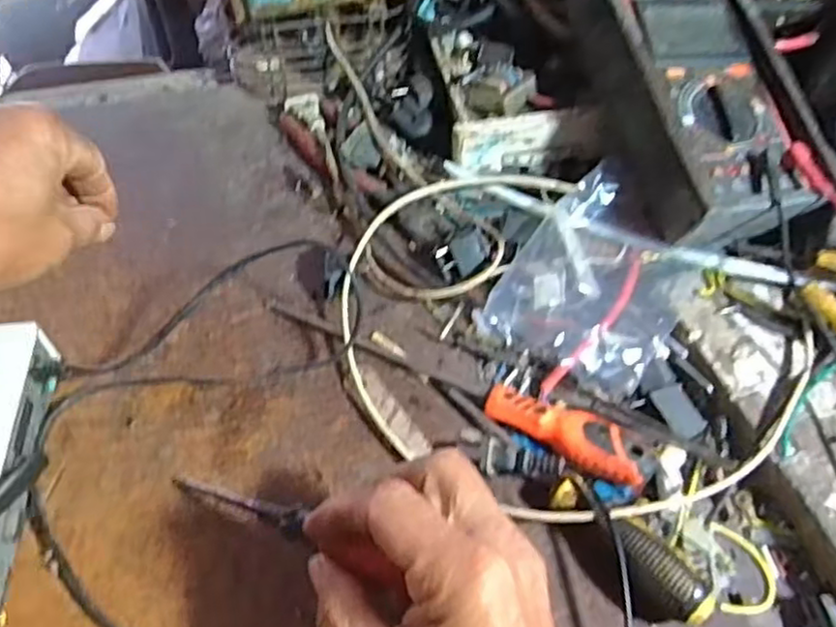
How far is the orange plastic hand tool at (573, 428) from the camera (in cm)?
37.0
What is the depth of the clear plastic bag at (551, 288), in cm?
42.9
